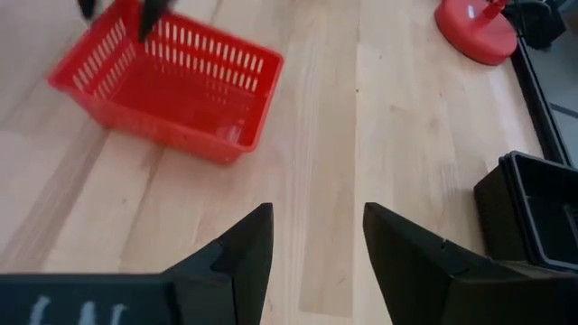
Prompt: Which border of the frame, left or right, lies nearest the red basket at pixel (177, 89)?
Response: left

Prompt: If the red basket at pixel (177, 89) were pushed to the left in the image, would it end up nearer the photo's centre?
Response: no

